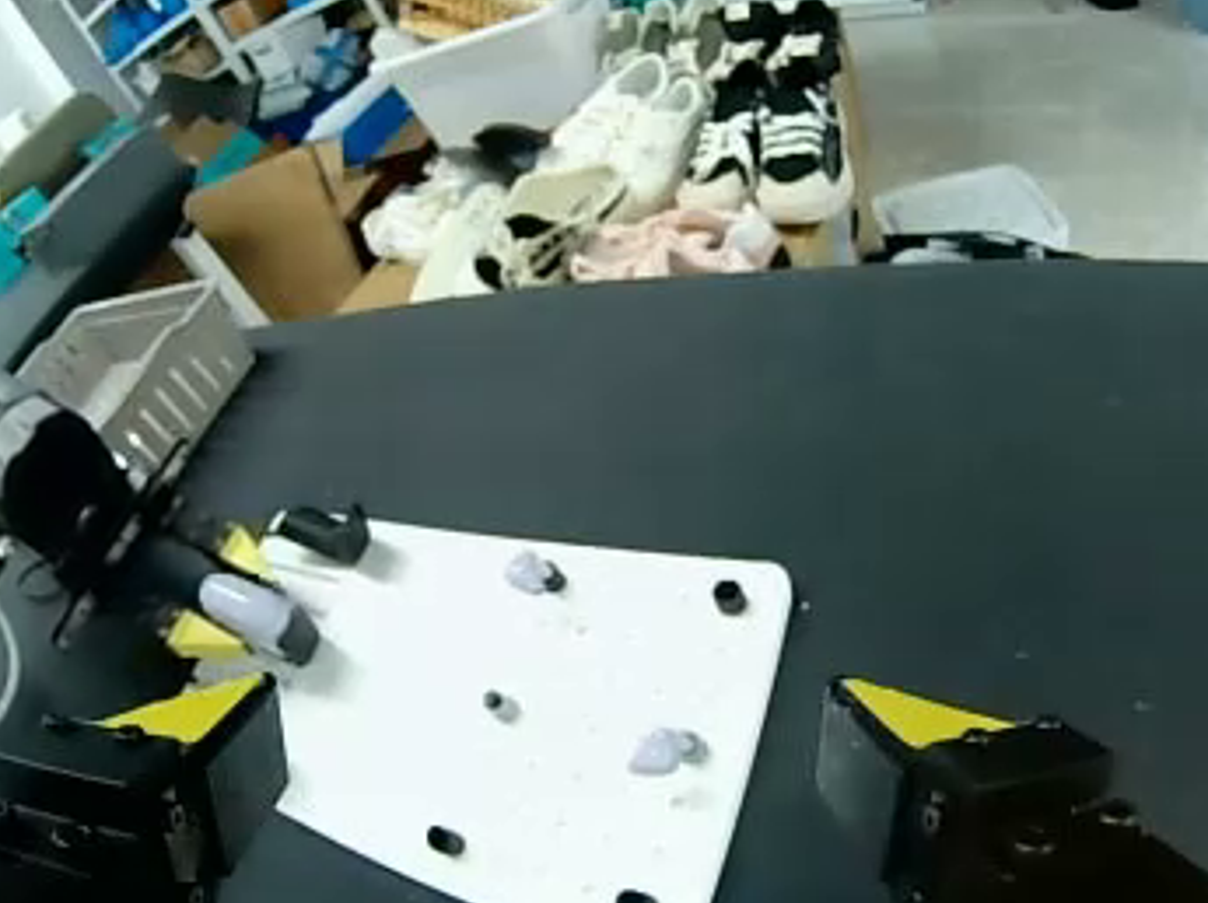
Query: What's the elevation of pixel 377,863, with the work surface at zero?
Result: 0 mm
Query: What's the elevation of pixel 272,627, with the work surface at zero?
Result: 45 mm
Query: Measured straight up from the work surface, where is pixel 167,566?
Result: 73 mm
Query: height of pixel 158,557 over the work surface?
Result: 75 mm
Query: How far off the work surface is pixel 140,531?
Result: 82 mm
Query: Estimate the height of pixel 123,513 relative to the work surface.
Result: 93 mm
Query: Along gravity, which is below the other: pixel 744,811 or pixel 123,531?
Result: pixel 744,811
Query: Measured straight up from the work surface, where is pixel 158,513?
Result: 81 mm
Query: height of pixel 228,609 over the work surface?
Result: 58 mm
